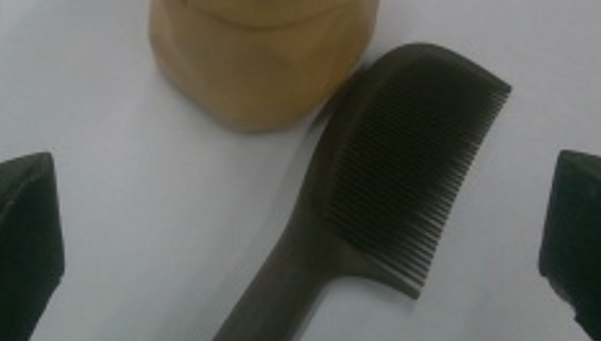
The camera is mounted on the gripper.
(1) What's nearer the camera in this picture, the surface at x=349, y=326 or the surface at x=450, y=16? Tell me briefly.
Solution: The surface at x=349, y=326 is nearer the lens.
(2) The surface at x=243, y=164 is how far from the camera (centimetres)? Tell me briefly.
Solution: It's roughly 19.8 centimetres from the lens.
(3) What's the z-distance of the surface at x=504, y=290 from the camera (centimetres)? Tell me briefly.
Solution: Roughly 19.1 centimetres from the viewpoint.
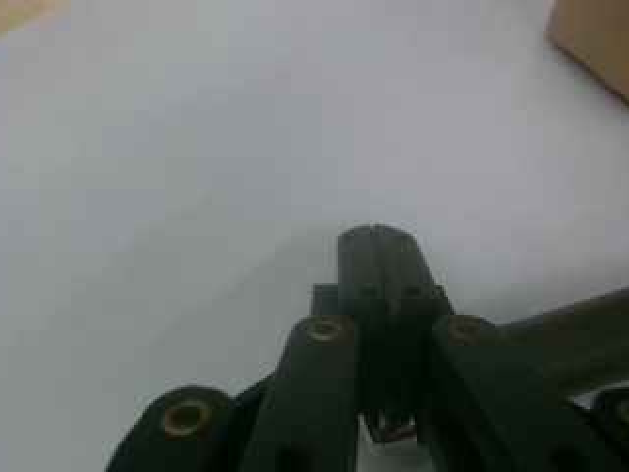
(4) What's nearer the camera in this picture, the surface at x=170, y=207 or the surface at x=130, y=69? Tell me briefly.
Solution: The surface at x=170, y=207 is nearer the lens.
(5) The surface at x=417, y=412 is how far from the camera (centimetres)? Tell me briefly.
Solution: It's roughly 7.6 centimetres from the lens.
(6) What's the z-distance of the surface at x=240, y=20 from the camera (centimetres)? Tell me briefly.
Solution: Roughly 15.8 centimetres from the viewpoint.
